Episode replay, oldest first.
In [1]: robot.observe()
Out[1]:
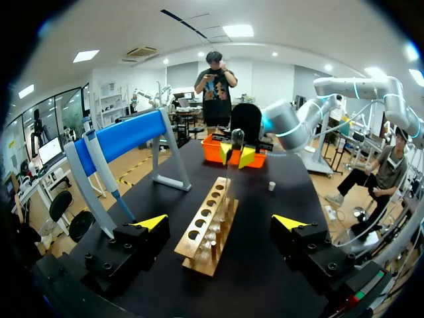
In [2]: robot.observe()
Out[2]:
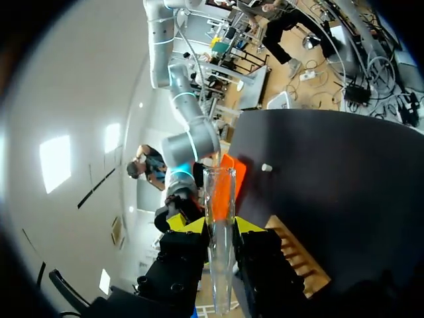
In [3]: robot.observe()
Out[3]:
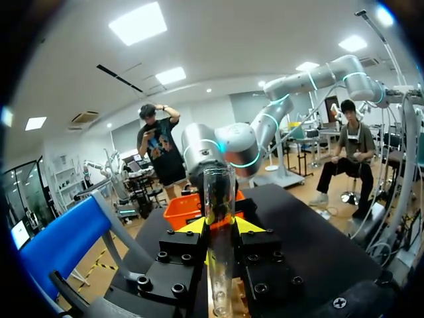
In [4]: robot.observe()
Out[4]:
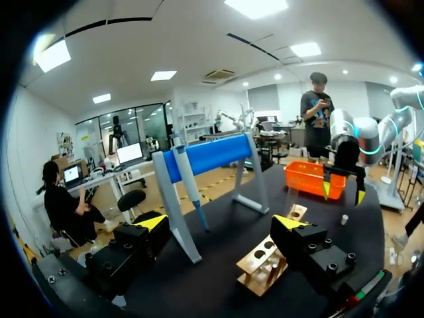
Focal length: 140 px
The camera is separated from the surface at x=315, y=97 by 1.11 meters.
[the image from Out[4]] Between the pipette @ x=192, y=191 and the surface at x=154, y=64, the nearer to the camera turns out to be the pipette @ x=192, y=191.
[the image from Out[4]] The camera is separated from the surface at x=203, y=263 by 0.29 meters.
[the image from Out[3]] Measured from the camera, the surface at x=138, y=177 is 1.97 meters away.
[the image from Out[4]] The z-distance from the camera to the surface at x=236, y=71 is 3.49 meters.
